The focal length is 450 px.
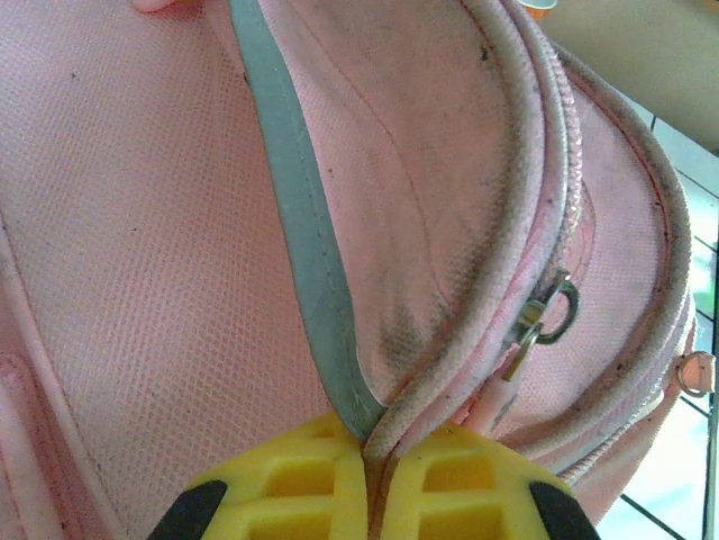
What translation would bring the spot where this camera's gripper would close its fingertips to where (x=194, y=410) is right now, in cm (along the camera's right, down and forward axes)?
(-4.4, 0.2, 2.2)

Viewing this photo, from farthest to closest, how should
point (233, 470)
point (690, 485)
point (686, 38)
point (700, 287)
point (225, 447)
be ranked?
1. point (686, 38)
2. point (700, 287)
3. point (690, 485)
4. point (225, 447)
5. point (233, 470)

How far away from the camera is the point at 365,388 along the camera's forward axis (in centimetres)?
7.8

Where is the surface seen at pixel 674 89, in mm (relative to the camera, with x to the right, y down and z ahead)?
(413, -238, 573)

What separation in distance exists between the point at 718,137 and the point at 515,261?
704 millimetres

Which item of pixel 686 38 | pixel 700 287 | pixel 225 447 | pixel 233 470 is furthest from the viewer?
pixel 686 38

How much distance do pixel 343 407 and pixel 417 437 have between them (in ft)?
0.044

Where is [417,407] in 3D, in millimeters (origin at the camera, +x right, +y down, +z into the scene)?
(9, 21, 70)

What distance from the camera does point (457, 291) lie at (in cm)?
7.5

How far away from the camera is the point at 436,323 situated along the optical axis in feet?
0.247

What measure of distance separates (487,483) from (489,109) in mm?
65

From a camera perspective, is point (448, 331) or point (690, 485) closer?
point (448, 331)

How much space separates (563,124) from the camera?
0.252ft

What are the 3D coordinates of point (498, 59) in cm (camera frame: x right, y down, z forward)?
(2.6, -4.0, 8.2)

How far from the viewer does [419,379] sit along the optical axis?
7.1 centimetres

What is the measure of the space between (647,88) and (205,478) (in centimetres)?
71.5

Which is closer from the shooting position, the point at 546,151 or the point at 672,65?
the point at 546,151

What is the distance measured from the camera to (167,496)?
10.8 centimetres

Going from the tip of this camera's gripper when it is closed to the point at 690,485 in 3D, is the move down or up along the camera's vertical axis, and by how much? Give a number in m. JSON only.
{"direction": "down", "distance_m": 0.103}

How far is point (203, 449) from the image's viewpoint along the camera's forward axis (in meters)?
0.112

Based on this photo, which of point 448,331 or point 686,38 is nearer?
point 448,331

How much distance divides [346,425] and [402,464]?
0.039ft

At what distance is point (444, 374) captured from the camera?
0.229 feet

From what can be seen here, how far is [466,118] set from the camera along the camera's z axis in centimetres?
8.9

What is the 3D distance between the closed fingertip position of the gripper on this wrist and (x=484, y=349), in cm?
3.6

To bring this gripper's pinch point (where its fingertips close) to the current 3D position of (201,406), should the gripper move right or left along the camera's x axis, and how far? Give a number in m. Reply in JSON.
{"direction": "left", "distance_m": 0.042}

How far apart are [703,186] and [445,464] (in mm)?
587
